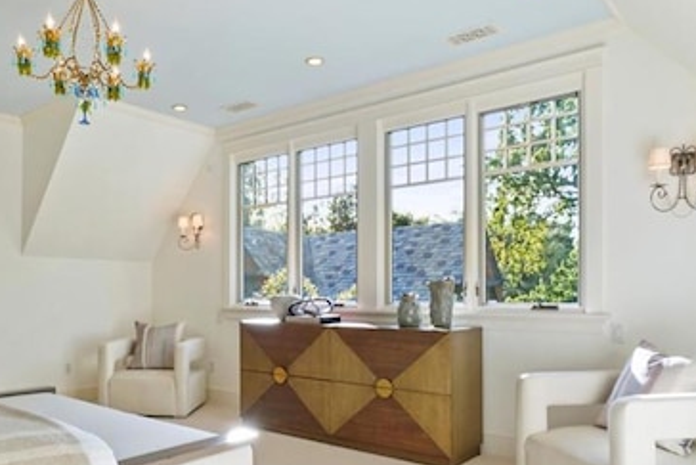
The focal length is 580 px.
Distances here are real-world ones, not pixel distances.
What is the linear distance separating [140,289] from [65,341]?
1041 mm

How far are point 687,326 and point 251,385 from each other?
301 cm

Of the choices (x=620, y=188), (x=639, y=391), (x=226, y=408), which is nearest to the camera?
(x=639, y=391)

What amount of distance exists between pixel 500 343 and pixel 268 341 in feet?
5.71

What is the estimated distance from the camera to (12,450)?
1.49 m

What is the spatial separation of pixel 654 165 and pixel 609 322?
3.10 feet

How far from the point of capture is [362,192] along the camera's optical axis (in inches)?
190

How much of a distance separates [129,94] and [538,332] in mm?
3612

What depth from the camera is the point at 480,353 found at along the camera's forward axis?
13.5 feet

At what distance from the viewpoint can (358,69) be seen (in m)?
4.42

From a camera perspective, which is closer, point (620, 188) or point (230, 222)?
point (620, 188)

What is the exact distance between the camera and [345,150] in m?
5.09

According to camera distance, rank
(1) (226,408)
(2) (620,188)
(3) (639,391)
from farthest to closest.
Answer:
1. (1) (226,408)
2. (2) (620,188)
3. (3) (639,391)

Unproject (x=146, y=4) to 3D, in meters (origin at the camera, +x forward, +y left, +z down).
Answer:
(3.22, 1.13, -1.25)

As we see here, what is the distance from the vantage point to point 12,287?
4994 mm

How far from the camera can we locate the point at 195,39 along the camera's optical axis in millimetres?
3713

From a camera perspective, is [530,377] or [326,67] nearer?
[530,377]

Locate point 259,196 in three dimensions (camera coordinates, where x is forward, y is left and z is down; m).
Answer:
(5.62, 0.89, -0.34)

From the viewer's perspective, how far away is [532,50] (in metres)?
4.10

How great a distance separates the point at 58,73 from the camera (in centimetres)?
256

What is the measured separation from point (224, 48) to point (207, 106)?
4.10 ft

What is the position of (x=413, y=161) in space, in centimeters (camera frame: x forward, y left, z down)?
(469, -48, -53)

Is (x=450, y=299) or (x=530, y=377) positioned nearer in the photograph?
(x=530, y=377)
